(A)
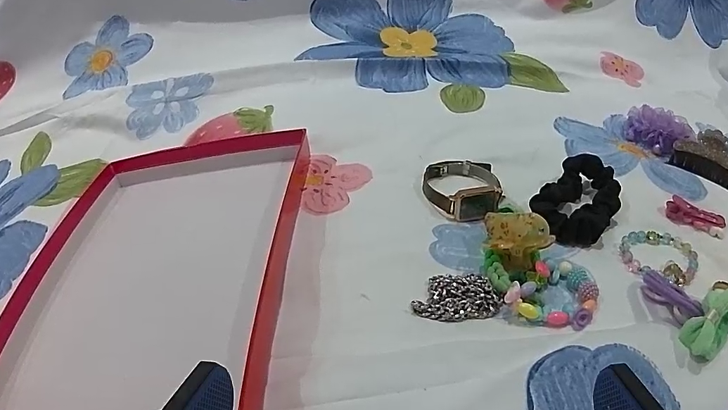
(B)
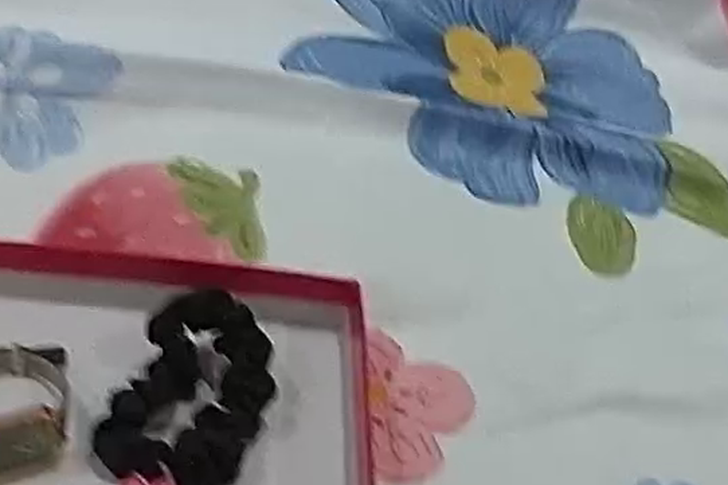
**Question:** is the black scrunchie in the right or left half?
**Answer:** left

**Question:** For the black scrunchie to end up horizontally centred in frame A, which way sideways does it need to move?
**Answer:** left

